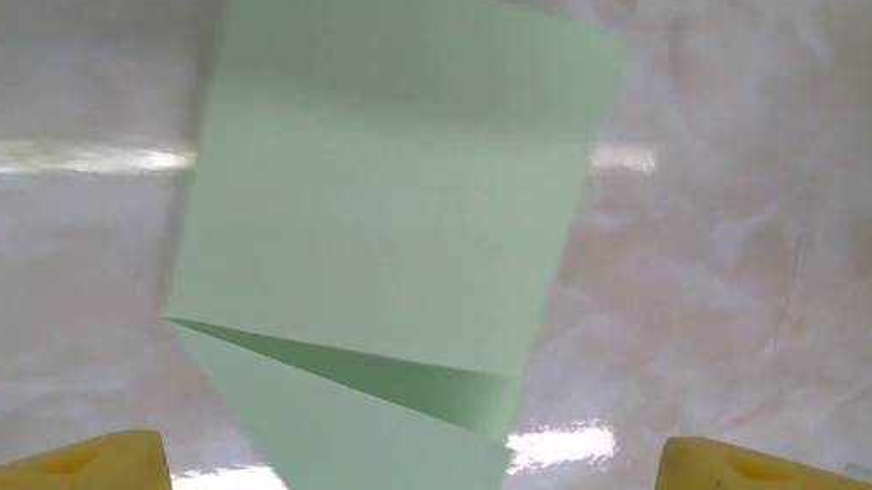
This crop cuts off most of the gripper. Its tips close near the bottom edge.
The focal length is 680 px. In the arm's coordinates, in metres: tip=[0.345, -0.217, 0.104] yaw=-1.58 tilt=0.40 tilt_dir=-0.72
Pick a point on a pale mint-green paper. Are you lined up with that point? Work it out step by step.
Pale mint-green paper: at (403, 123)
Spot straight below the gripper: (321, 293)
Error right in the image ≈ 0.023 m
Error up in the image ≈ 0.045 m
Image right, in the arm's axes = (cos(yaw), sin(yaw)) = (cos(-1.58), sin(-1.58)) = (-0.009, -1.000)
Image up, in the arm's axes = (-sin(yaw), cos(yaw)) = (1.000, -0.009)
Move = error right · image right + error up · image up = 0.023 · (-0.009, -1.000) + 0.045 · (1.000, -0.009) = (0.045, -0.023) m
Goal = tip + move = (0.345, -0.217) + (0.045, -0.023) = (0.390, -0.240) m
Distance to move = √(0.045² + (-0.023)²) = 0.051 m
Lined up (within 0.02 m)? 0.051 ≥ 0.02, so no
